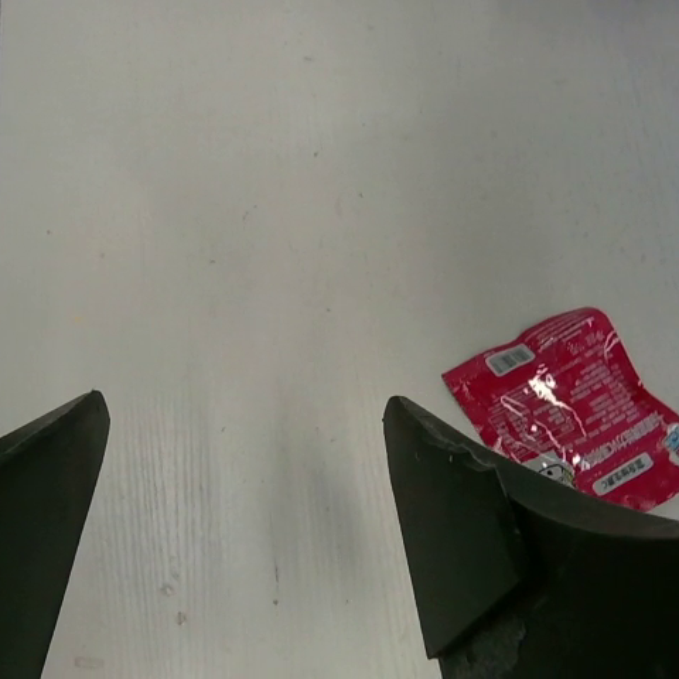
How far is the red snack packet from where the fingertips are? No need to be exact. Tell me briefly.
8 inches from the fingertips.

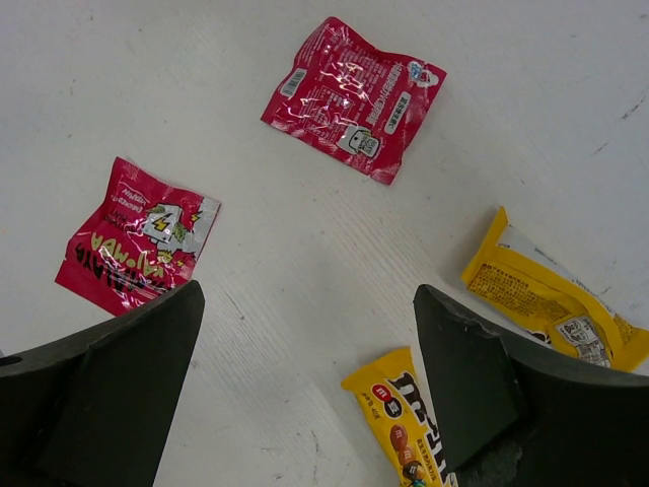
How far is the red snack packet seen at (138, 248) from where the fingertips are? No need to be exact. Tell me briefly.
7 inches from the fingertips.

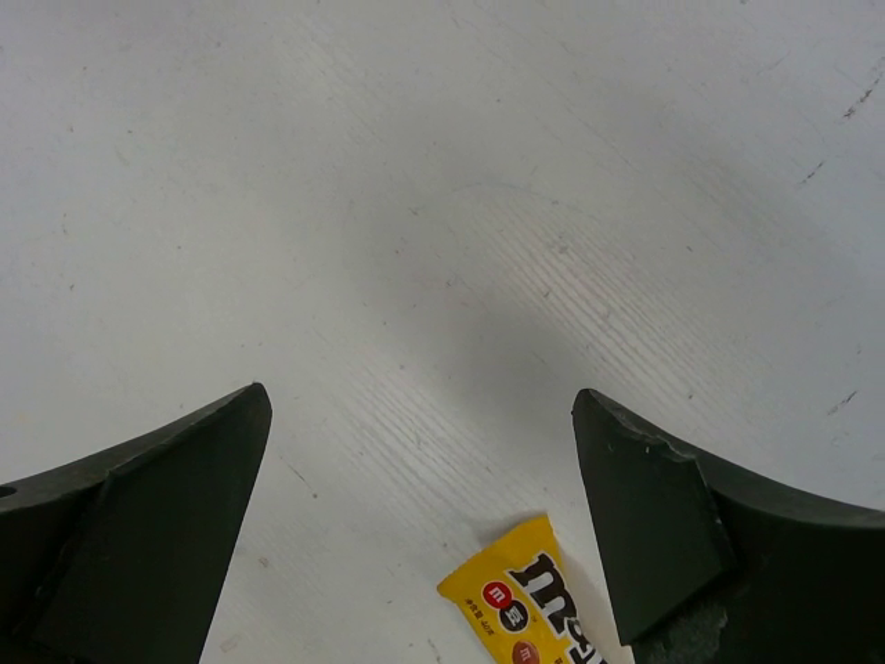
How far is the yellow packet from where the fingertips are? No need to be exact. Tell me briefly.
5 inches from the fingertips.

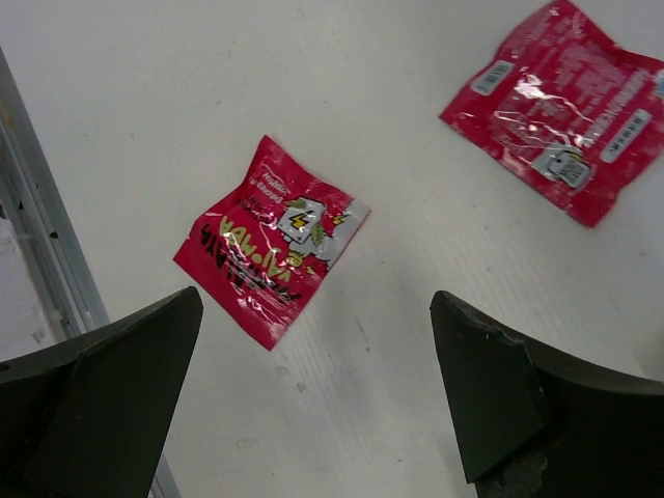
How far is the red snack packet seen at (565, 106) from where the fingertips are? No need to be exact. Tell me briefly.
7 inches from the fingertips.

